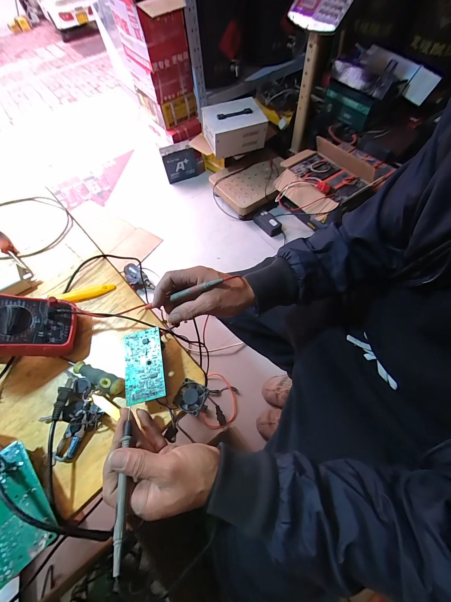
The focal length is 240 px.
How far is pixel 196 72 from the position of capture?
3.693ft

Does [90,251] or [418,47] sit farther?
[418,47]

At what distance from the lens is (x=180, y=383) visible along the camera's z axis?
35.2 cm

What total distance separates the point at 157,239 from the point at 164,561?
3.632ft

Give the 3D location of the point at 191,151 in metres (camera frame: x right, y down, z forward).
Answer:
(-0.181, -0.796, 1.271)

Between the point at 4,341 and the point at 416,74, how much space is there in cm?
161.9

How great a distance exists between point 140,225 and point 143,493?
1217 mm

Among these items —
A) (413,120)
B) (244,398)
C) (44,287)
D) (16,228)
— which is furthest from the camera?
(413,120)

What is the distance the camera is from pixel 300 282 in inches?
13.98

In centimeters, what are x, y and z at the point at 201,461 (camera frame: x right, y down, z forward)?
(-2.6, 17.4, 25.8)

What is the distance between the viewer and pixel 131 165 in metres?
1.481

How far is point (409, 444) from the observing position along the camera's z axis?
1.077 feet

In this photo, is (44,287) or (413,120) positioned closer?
(44,287)

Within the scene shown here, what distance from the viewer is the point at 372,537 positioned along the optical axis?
0.233 m

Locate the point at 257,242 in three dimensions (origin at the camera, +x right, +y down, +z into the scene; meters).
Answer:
(0.157, -0.288, 1.171)

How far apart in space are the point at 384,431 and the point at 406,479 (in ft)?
0.284

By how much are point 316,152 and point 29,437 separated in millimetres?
1365

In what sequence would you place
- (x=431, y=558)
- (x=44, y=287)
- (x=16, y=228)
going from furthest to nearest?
(x=16, y=228) > (x=44, y=287) > (x=431, y=558)

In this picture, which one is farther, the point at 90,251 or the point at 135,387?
the point at 90,251

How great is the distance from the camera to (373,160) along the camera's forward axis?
3.597 feet

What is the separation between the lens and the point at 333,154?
3.321 feet

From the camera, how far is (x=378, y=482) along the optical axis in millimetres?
267

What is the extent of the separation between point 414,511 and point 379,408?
146 mm
